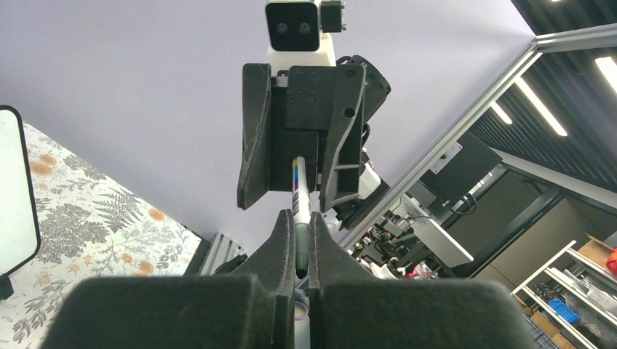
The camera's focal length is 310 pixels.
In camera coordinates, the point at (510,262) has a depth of 4255mm.
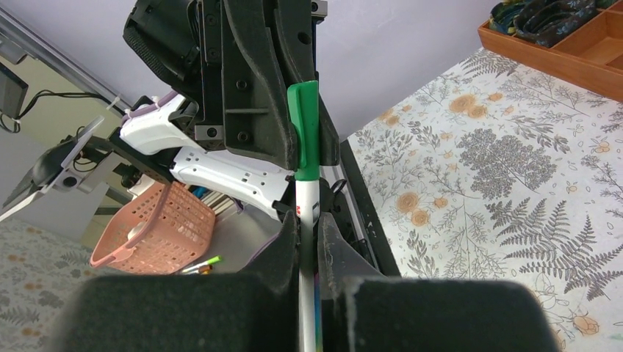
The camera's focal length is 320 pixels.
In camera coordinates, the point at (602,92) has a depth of 428mm.
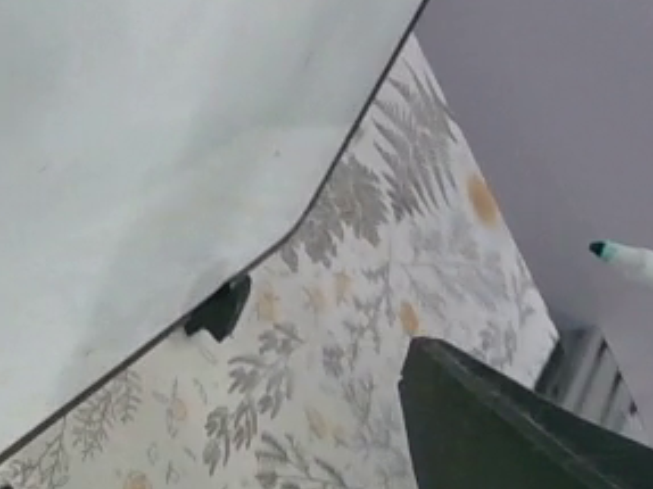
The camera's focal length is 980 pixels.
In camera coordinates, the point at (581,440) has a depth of 106mm.
